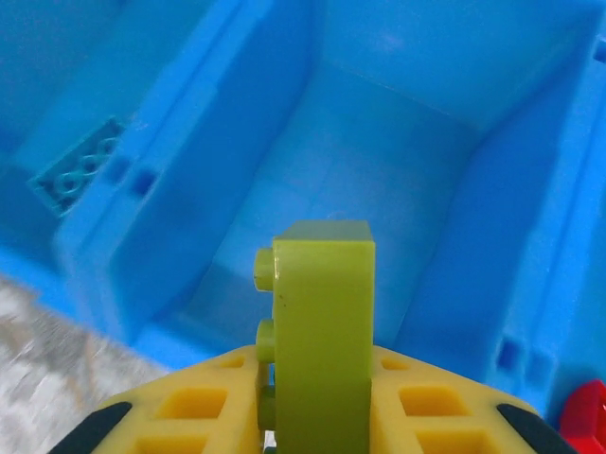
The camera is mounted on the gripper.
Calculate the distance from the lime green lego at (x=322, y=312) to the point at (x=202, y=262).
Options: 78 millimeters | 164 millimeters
164 millimeters

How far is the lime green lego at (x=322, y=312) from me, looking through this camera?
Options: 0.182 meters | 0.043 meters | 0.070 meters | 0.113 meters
0.070 meters

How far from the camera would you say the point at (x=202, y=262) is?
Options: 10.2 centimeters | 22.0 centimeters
22.0 centimeters

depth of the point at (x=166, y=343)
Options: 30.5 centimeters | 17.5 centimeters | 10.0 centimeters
17.5 centimeters

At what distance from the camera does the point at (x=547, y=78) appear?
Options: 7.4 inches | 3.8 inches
7.4 inches

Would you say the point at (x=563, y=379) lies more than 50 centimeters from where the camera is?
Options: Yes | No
No

